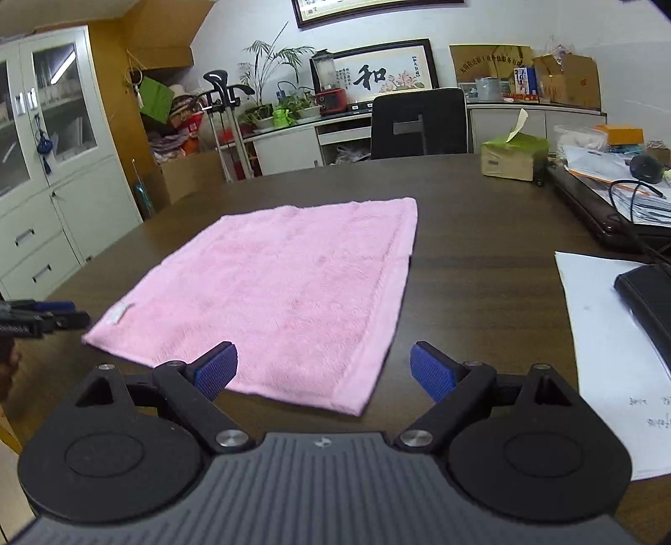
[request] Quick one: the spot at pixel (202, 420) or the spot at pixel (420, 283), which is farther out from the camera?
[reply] Between the spot at pixel (202, 420) and the spot at pixel (420, 283), the one that lies farther from the camera is the spot at pixel (420, 283).
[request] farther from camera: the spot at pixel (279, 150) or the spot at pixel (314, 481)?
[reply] Depth comparison of the spot at pixel (279, 150) and the spot at pixel (314, 481): the farther is the spot at pixel (279, 150).
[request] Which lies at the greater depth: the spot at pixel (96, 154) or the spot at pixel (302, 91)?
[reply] Depth comparison of the spot at pixel (96, 154) and the spot at pixel (302, 91): the farther is the spot at pixel (302, 91).
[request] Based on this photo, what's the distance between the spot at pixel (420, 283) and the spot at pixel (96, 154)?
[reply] The distance of the spot at pixel (420, 283) from the spot at pixel (96, 154) is about 153 centimeters.
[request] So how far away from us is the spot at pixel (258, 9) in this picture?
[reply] The spot at pixel (258, 9) lies at roughly 170 centimeters from the camera.
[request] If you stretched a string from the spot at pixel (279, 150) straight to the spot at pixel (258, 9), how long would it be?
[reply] The actual distance between the spot at pixel (279, 150) and the spot at pixel (258, 9) is close to 131 centimeters.
